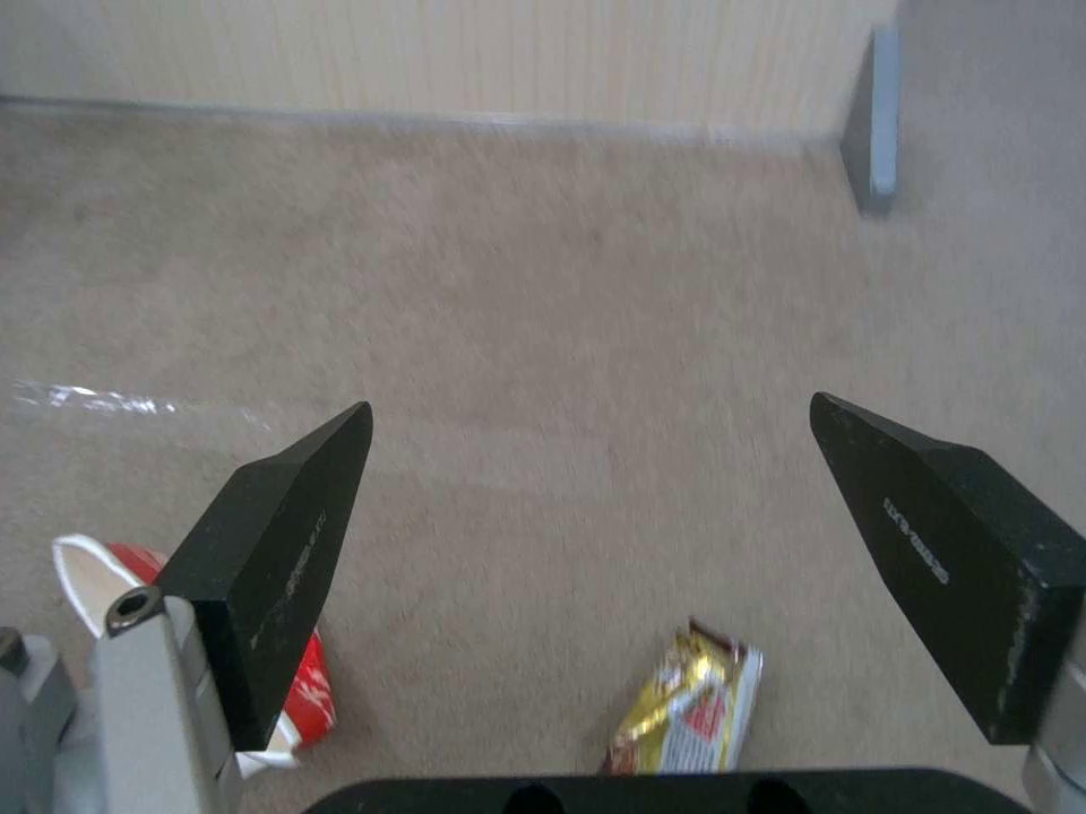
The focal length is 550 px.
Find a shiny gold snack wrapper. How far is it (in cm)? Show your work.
Position in the image: (684, 707)
Edge pixels: (639, 691), (744, 739)
Size in pixels = sqrt((744 - 639)^2 + (739 - 691)^2) = 115 px
Real size ≈ 6.3 cm
Distance = focal length * real size / size in pixels = 550 * 6.3 / 115 = 30.1 cm
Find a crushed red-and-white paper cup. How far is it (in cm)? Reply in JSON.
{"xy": [308, 692], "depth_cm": 31.8}
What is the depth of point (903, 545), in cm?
9.9
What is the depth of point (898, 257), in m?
0.58
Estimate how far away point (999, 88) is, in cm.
78.2
